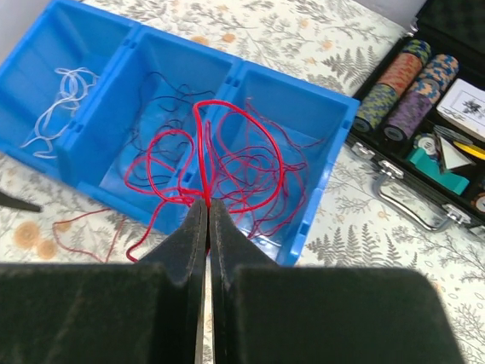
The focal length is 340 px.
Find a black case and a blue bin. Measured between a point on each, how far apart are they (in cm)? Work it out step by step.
Black case: pixel (449, 22), depth ≈ 48.5 cm
Blue bin: pixel (72, 36), depth ≈ 54.0 cm
Difference across the image ≈ 57.5 cm
Depth difference = 54.0 − 48.5 = 5.5 cm
Straight-line distance = √(difference across the image² + depth difference²) = √(57.5² + 5.5²) = 57.8 cm
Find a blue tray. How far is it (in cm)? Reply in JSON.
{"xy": [116, 121], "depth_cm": 47.6}
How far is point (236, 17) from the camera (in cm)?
59.3
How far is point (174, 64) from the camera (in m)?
0.49
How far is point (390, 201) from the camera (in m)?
0.46
